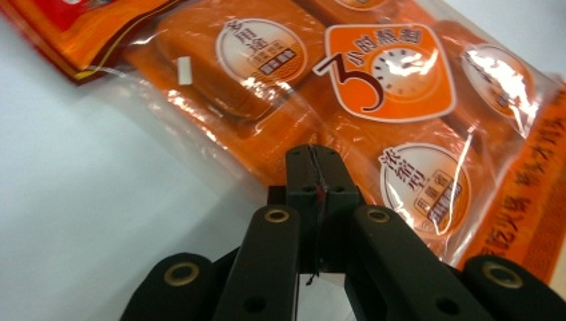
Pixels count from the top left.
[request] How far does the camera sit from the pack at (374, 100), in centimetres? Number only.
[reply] 10.5
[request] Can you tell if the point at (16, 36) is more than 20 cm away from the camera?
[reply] no
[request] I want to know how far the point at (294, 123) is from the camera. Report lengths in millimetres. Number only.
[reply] 99
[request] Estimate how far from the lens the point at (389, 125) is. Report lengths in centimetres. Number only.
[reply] 10.2
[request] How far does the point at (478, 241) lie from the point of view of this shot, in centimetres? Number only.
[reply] 9.7
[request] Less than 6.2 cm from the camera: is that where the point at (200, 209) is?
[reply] no
